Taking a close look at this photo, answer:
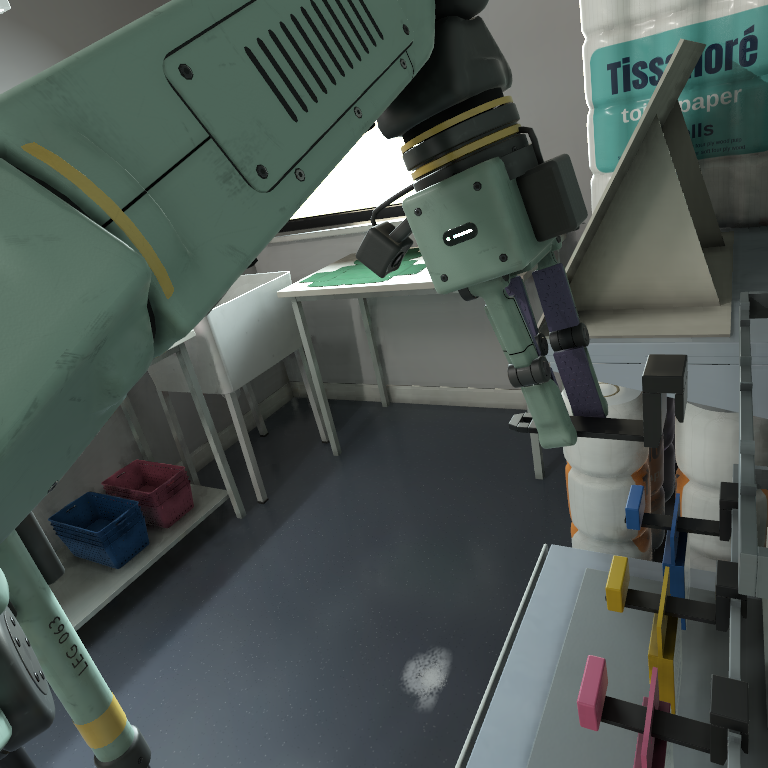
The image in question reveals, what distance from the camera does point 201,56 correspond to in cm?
15.8

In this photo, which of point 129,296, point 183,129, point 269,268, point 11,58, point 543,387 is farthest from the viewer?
point 269,268

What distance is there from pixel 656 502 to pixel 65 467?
0.860m

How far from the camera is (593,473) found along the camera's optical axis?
74.0 centimetres

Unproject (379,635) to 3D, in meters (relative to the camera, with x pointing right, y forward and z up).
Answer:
(-0.013, 1.699, -0.738)

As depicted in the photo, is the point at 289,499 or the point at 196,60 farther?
the point at 289,499

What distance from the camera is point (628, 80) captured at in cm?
89.9

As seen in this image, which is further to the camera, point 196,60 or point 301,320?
point 301,320

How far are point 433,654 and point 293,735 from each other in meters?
0.415

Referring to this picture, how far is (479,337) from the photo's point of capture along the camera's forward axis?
8.929ft

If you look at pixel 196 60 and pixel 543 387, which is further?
pixel 543 387

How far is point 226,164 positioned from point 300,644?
1791 millimetres

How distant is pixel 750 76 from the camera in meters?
0.813

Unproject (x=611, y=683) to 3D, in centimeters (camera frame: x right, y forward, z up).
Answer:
(21.8, 55.4, -28.7)

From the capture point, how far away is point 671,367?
30.4 centimetres

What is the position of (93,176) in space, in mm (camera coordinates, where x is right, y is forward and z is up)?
(-63, 125, 45)

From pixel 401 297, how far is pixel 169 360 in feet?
3.675

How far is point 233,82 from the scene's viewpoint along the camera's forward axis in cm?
16.5

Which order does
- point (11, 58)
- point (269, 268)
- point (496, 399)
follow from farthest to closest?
point (269, 268) > point (496, 399) > point (11, 58)

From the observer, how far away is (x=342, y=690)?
1.555 metres

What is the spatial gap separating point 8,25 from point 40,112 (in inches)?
103.60

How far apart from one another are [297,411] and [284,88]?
3.145m

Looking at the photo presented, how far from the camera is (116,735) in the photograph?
0.649m
